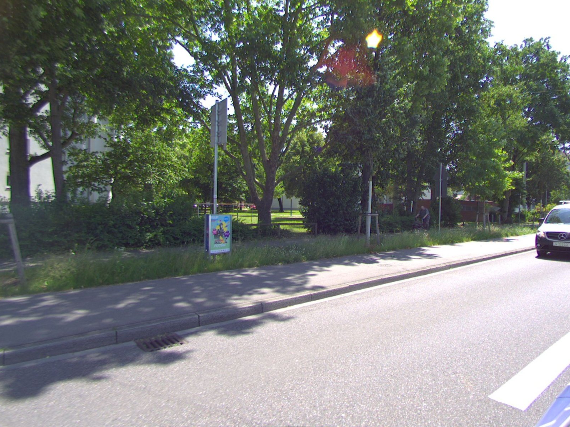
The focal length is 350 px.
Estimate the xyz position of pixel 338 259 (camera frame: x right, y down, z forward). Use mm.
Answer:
(1443, 1197, 9467)

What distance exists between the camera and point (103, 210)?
36.1ft

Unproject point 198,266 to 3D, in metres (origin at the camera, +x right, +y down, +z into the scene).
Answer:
(-1.83, 1.09, 7.57)

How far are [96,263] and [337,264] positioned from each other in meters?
5.20

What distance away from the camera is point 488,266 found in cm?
928

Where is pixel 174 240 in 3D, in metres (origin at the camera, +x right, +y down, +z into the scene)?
(-3.62, 0.84, 11.78)

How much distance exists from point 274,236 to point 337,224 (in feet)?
11.6

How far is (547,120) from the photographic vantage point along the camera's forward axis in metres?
28.6

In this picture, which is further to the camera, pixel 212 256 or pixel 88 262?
pixel 212 256

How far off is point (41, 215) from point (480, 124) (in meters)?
23.4

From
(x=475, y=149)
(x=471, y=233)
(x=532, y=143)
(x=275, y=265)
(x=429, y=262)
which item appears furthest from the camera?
(x=532, y=143)

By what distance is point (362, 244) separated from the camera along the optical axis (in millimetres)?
11119

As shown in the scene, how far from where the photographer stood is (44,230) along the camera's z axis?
9.39 m

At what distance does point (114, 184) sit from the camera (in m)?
25.3

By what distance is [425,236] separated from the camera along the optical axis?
44.9 ft

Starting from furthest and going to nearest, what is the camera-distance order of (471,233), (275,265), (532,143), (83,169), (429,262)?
(532,143), (83,169), (471,233), (429,262), (275,265)

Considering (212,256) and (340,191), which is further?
(340,191)

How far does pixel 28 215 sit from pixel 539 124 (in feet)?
122

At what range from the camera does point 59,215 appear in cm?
1029

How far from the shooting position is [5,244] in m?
8.99

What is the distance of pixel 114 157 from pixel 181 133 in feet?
22.0

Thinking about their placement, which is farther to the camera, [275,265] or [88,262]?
[275,265]

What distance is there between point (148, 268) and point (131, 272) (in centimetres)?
33
